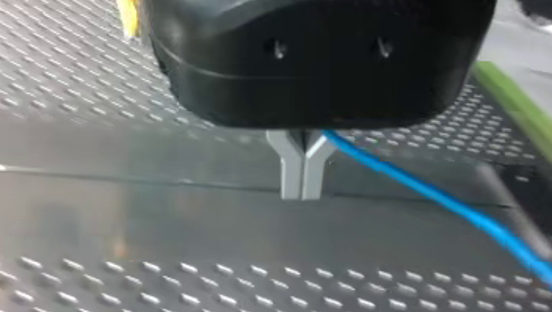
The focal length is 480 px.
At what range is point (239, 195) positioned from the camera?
0.319 metres

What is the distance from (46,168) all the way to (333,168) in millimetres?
201

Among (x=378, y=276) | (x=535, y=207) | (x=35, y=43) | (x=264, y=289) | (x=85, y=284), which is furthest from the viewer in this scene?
(x=35, y=43)

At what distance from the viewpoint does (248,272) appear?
271mm

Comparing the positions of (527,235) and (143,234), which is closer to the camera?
(143,234)

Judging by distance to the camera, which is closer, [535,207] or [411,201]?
[411,201]

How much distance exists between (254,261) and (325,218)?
0.214 ft

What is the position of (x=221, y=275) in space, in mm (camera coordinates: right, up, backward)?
(-30, -67, -266)

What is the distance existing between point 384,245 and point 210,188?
121 millimetres

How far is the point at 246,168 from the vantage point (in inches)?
13.51

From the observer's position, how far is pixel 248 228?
29.8 cm

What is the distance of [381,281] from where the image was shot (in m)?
0.289

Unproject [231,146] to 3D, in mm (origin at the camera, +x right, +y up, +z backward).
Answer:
(-34, 7, -358)

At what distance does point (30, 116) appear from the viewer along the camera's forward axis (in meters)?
0.330

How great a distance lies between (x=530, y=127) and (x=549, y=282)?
22.2 cm

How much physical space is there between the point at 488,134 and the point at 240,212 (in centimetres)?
28.3

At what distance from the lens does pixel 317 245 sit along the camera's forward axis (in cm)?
30.1

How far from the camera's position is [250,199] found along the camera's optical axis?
0.318m

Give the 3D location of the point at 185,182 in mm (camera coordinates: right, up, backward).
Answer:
(-60, -18, -317)

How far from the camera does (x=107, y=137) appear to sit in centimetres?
33.4

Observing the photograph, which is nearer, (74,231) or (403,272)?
(74,231)

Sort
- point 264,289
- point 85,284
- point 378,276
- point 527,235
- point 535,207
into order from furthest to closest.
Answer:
point 535,207 > point 527,235 > point 378,276 > point 264,289 > point 85,284

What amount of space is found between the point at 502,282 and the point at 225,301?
0.603 feet
